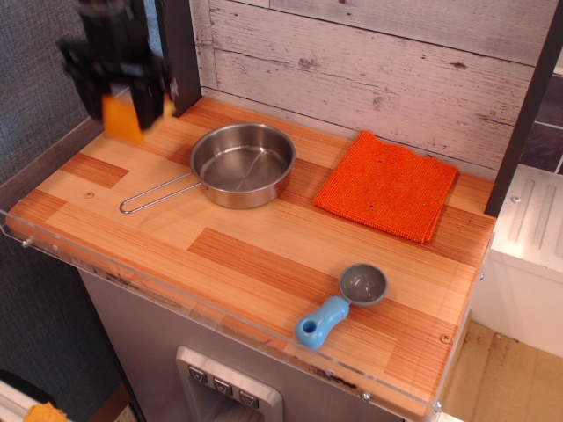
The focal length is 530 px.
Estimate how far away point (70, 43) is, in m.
0.431
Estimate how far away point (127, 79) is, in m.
0.432
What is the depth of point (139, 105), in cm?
43.4
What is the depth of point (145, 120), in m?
0.445
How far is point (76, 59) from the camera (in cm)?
43.5
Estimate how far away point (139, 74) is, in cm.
43.5
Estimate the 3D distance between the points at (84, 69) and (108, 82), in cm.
2.2
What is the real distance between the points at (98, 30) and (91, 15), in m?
0.018
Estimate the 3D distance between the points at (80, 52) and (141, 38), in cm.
4.9
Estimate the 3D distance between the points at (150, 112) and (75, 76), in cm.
6.8
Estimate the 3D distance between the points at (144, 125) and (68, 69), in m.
0.078
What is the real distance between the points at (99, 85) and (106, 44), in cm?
6.2
